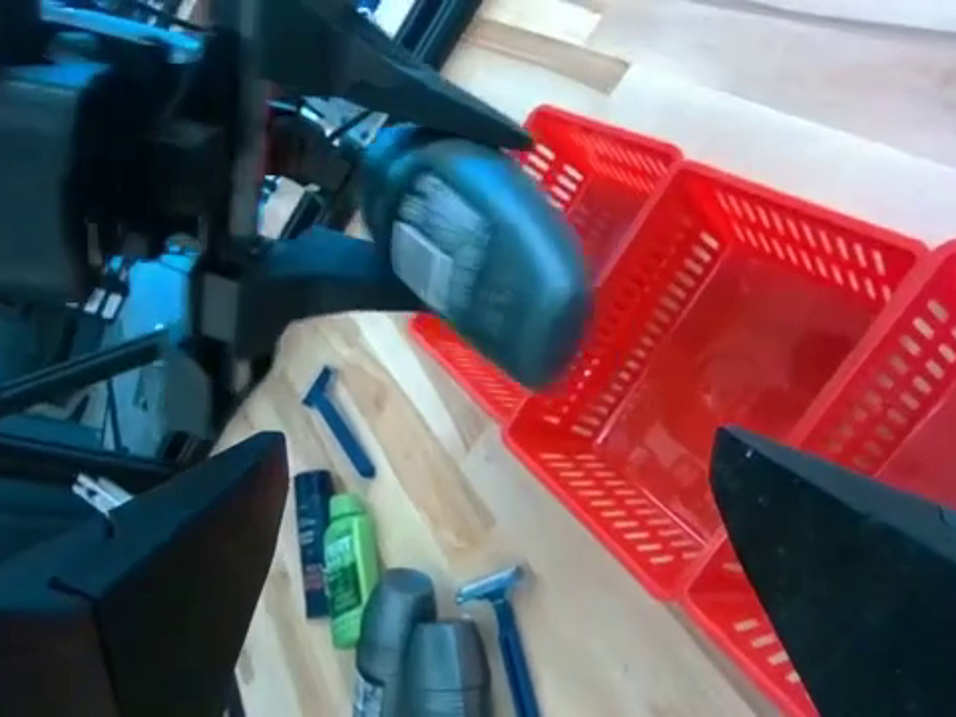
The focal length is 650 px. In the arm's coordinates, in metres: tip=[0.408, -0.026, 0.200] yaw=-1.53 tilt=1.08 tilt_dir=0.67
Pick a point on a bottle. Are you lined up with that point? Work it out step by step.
Bottle: at (351, 568)
Spot straight below the gripper: (899, 568)
Gap right in the image: about -0.298 m
Gap up in the image: about 0.024 m
Image right, in the arm's axes = (cos(yaw), sin(yaw)) = (cos(-1.53), sin(-1.53)) = (0.041, -0.999)
Image up, in the arm's axes = (-sin(yaw), cos(yaw)) = (0.999, 0.041)
Move = gap right * image right + gap up * image up = -0.298 * (0.041, -0.999) + 0.024 * (0.999, 0.041) = (0.012, 0.299) m
New position = tip + move = (0.408, -0.026) + (0.012, 0.299) = (0.420, 0.273) m
Distance to move = sqrt(0.012^2 + 0.299^2) = 0.299 m
Lined up (within 0.02 m)? 0.299 >= 0.02, so no
